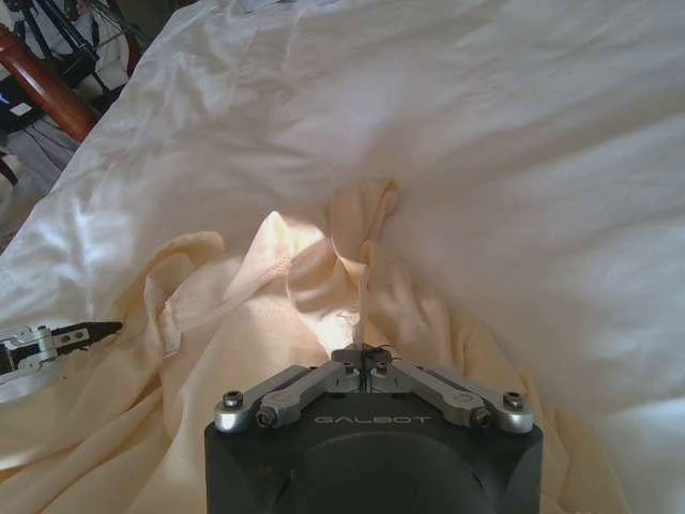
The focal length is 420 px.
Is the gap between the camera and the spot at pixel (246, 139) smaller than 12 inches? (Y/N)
N.

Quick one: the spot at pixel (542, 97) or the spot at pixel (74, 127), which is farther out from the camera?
The spot at pixel (74, 127).

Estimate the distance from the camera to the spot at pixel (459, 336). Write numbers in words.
Ten inches.

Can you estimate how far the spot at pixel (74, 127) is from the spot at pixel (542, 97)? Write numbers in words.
Forty-eight inches.

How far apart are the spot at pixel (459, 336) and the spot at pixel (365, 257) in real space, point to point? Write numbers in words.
Four inches.

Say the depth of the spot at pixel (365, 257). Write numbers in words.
Twelve inches.

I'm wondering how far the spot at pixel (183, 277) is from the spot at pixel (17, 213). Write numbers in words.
One hundred twenty-four inches.

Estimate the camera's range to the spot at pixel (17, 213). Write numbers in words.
One hundred ten inches.

